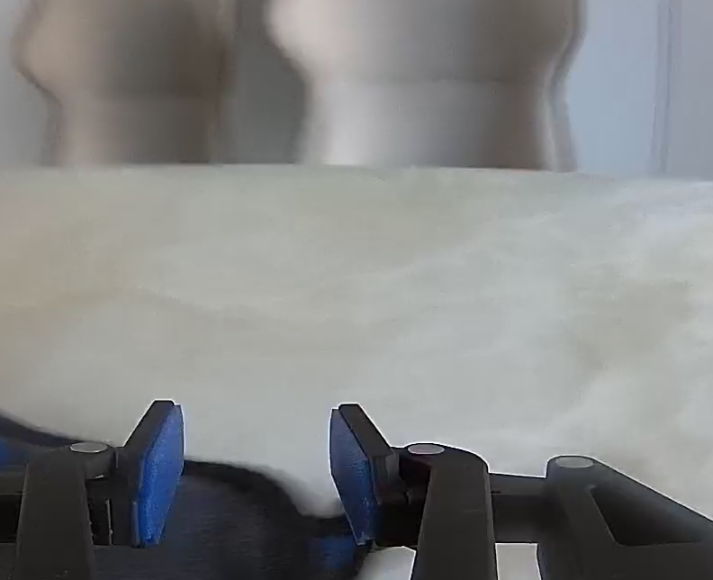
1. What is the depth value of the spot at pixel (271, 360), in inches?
12.2
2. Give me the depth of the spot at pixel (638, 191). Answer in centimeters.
40.0
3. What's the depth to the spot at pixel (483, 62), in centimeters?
92.3
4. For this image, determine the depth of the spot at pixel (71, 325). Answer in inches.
13.7
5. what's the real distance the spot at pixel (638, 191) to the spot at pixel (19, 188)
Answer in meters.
0.485
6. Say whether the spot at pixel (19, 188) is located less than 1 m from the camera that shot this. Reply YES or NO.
YES.
